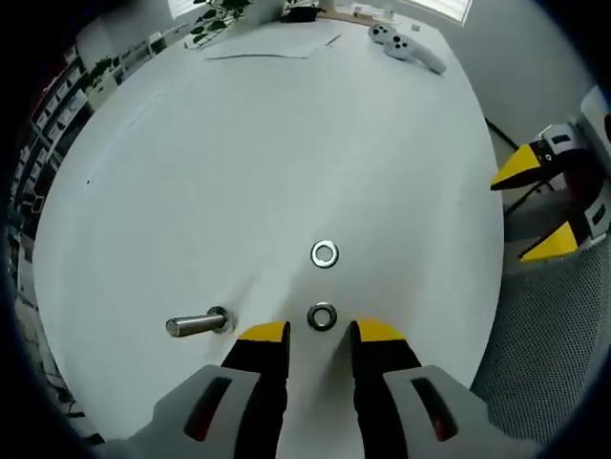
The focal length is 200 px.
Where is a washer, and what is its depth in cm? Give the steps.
Location: (322, 316)
Endpoints: (306, 316), (337, 316)
Size in pixels = 337 - 306 = 31 px
True size: about 2.0 cm
Distance = focal length * true size / size in pixels = 200 * 2.0 / 31 = 12.9 cm
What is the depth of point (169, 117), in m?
0.196
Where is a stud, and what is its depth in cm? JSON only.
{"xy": [196, 324], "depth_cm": 8.7}
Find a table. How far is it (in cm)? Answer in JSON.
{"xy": [240, 163], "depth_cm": 16.5}
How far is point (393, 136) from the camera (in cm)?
18.0
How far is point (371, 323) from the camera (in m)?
0.102
